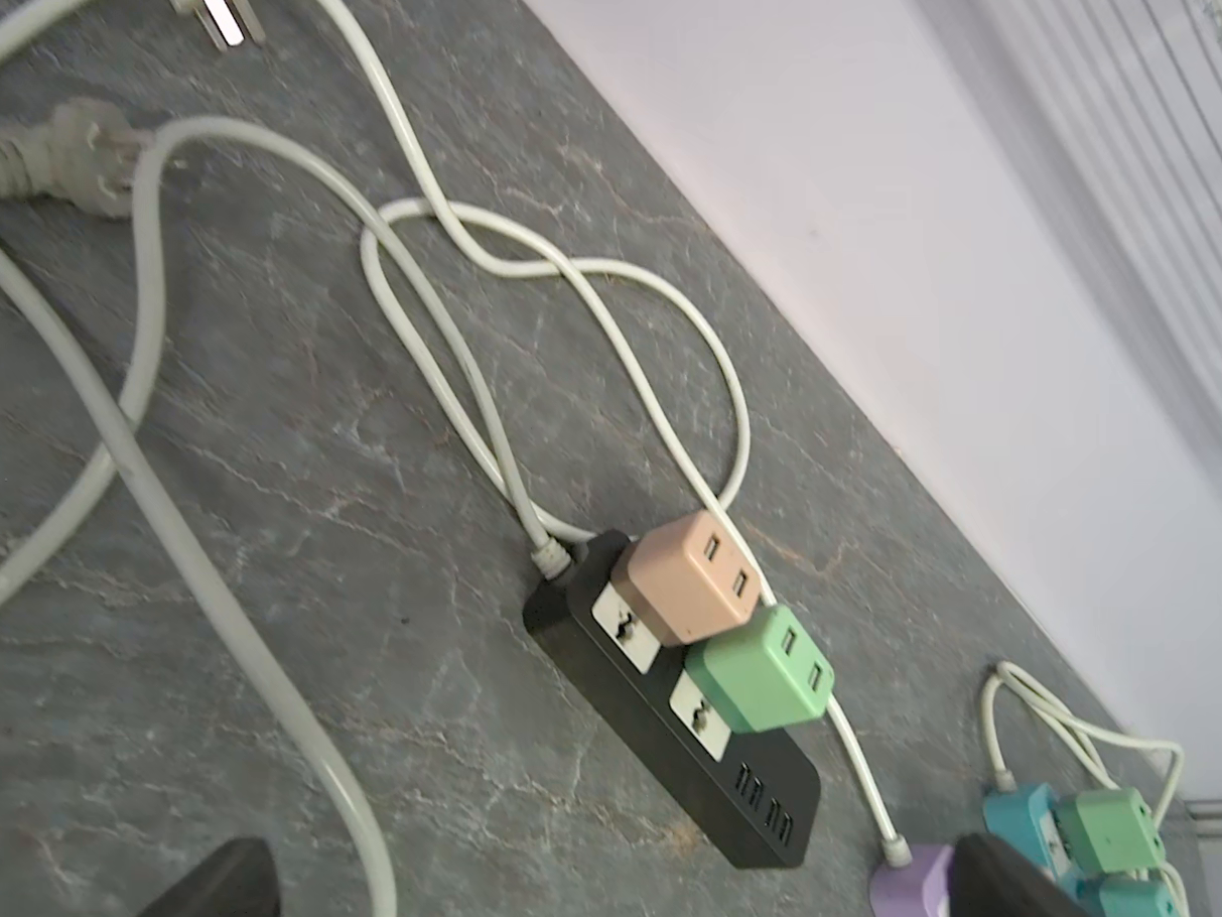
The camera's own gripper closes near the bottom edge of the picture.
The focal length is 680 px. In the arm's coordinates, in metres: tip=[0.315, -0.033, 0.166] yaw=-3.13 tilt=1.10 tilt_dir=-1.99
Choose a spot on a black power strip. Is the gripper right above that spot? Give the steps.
Black power strip: pixel (749, 789)
Spot straight below the gripper: (255, 877)
Error right in the image ≈ 0.186 m
Error up in the image ≈ 0.029 m
Image right, in the arm's axes = (cos(yaw), sin(yaw)) = (cos(-3.13), sin(-3.13)) = (-1.000, -0.012)
Image up, in the arm's axes = (-sin(yaw), cos(yaw)) = (0.012, -1.000)
Move = error right × image right + error up × image up = 0.186 × (-1.000, -0.012) + 0.029 × (0.012, -1.000) = (-0.186, -0.031) m
Target = tip + move = (0.315, -0.033) + (-0.186, -0.031) = (0.129, -0.064) m
Distance to move = √((-0.186)² + (-0.031)²) = 0.189 m
Lined up (within 0.02 m)? 0.189 ≥ 0.02, so no
